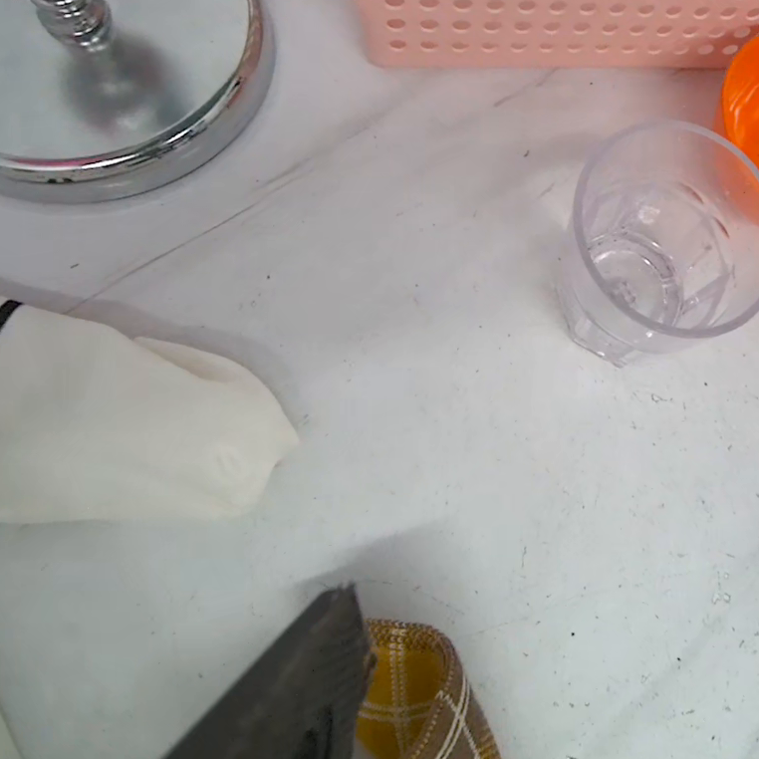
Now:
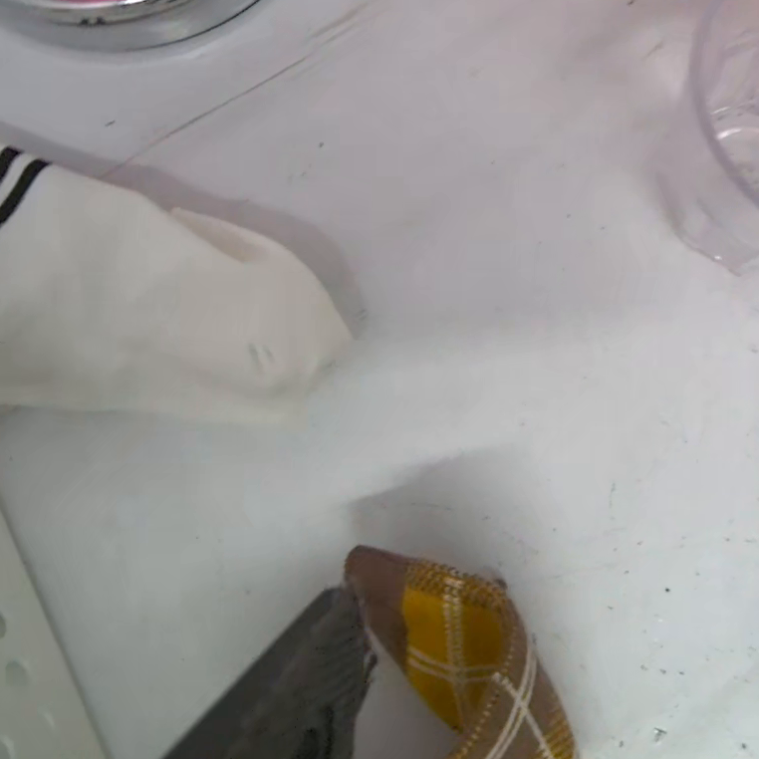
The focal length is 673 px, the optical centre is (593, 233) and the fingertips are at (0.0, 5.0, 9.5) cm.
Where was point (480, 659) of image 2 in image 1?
[420, 698]
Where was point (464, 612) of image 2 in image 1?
[407, 656]
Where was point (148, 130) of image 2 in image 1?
[111, 271]
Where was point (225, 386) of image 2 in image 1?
[185, 491]
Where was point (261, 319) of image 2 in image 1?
[221, 428]
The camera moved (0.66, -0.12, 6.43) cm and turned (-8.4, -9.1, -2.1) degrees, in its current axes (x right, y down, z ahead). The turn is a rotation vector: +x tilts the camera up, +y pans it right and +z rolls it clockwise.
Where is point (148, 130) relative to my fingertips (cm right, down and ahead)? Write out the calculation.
Same point in image 1: (111, 271)
Lens distortion: small
Corrected for the turn = (111, 271) rotated by (8.4, 9.1, 2.1) degrees = (257, 159)
Parallax in x = 257 - 148 = 109 px
Pixels from centre = 257 - 593 = -336 px
Depth = (focal length · move right - pixels from centre · move ahead) / parallax = (673 · 0.66 - (-336) · 6.43) / 109 = (444.18 - (-2160.48)) / 109 = 2604.66 / 109 = 23.9 cm
Right of the camera ≈ -15.9 cm
Down from the camera ≈ -3.4 cm
Offset = (right, down, depth) - fingertips = (-15.9, -3.4, 23.9) - (0.0, 5.0, 9.5) = (-15.9, -8.4, 14.4) cm
Between the fingers? no
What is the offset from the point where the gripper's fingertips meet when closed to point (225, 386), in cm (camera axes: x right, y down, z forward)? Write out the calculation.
Same point in image 1: (185, 491)
Lens distortion: small
Corrected for the turn = (185, 491) rotated by (8.4, 9.1, 2.1) degrees = (326, 357)
Parallax in x = 326 - 225 = 101 px
Pixels from centre = 326 - 593 = -267 px
Depth = (focal length · move right - pixels from centre · move ahead) / parallax = (673 · 0.66 - (-267) · 6.43) / 101 = (444.18 - (-1716.81)) / 101 = 2160.99 / 101 = 21.4 cm
Right of the camera ≈ -11.8 cm
Down from the camera ≈ 4.6 cm
Offset = (right, down, depth) - fingertips = (-11.8, 4.6, 21.4) - (0.0, 5.0, 9.5) = (-11.8, -0.4, 11.9) cm
Between the fingers? no
